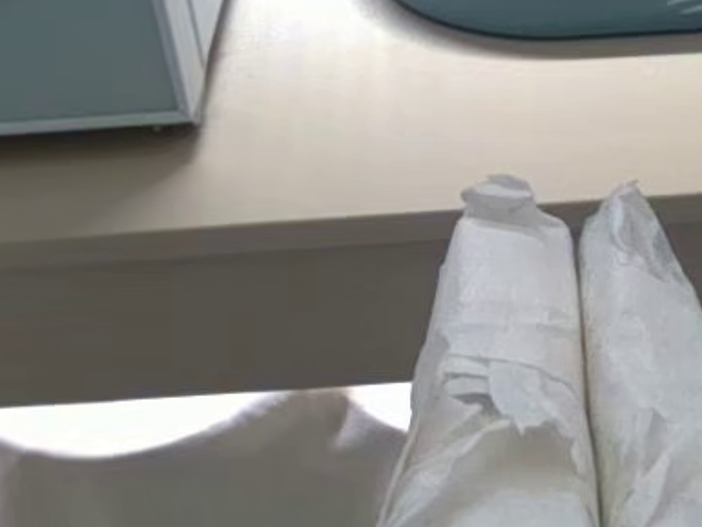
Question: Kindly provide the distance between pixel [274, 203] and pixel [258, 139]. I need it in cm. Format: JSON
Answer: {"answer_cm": 4.9}

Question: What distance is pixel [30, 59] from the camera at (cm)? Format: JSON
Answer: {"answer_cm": 50.9}

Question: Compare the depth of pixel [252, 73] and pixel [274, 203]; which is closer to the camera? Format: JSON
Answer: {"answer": "pixel [274, 203]"}

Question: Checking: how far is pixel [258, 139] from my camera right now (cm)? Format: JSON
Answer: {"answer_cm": 52.8}

